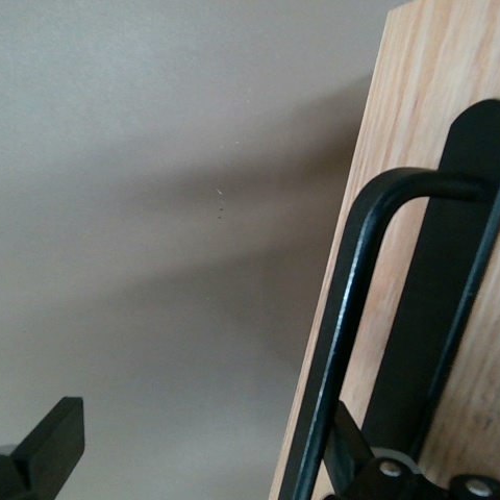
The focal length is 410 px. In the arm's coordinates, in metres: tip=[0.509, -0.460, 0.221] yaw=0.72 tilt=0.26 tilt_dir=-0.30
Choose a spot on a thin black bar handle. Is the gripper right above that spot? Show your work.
Thin black bar handle: at (396, 186)
Spot straight below the gripper: (180, 223)
Gap right in the picture: about 0.055 m
Gap up in the picture: about 0.086 m
Picture right, in the arm's axes = (cos(yaw), sin(yaw)) = (cos(0.72), sin(0.72)) = (0.752, 0.659)
Picture up, in the arm's axes = (-sin(yaw), cos(yaw)) = (-0.659, 0.752)
Move = gap right * picture right + gap up * picture up = 0.055 * (0.752, 0.659) + 0.086 * (-0.659, 0.752) = (-0.015, 0.101) m
New position = tip + move = (0.509, -0.460) + (-0.015, 0.101) = (0.494, -0.359) m
Distance to move = sqrt((-0.015)^2 + 0.101^2) = 0.102 m
Lined up (within 0.02 m)? 0.102 >= 0.02, so no
